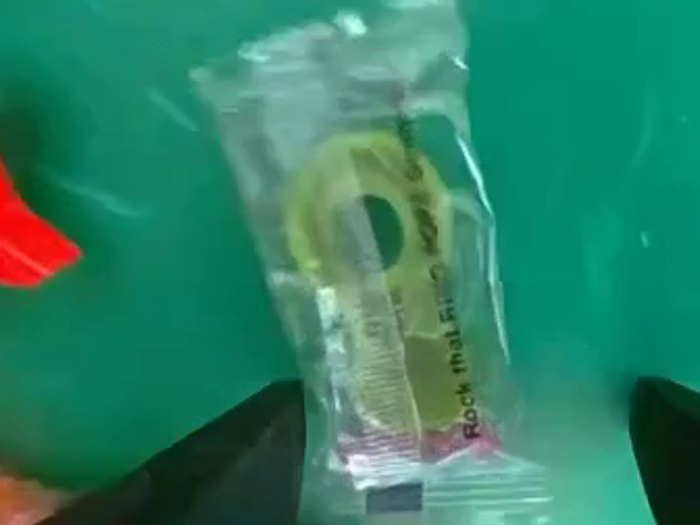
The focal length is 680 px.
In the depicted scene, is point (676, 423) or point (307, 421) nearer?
point (676, 423)

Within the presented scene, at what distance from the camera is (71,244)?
0.359 feet

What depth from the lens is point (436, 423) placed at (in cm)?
11.2

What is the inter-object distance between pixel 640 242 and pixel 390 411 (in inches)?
1.90

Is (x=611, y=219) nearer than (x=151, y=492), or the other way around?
(x=151, y=492)

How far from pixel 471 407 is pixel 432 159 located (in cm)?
4.1

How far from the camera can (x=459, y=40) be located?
99 millimetres

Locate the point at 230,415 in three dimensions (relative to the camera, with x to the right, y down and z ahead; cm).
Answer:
(-1.6, 2.1, 9.2)

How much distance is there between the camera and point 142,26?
4.17 inches

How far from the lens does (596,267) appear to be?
0.339ft

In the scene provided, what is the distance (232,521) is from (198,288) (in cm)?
4.8

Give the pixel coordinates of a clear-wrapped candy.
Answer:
(371, 257)

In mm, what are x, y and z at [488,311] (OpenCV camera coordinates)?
(22, 8, 107)

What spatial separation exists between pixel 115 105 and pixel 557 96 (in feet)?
0.221

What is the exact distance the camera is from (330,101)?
4.05 inches

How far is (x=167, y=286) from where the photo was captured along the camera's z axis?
11.5cm

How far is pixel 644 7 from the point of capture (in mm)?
93
